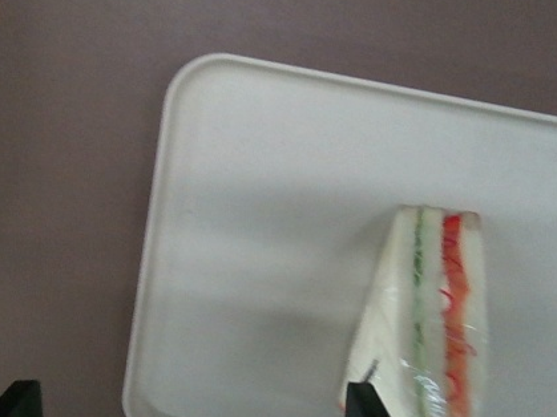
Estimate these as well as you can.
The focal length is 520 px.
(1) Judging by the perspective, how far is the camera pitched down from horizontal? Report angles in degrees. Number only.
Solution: 78
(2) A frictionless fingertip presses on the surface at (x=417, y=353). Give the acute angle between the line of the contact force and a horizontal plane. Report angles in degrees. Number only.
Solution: 56
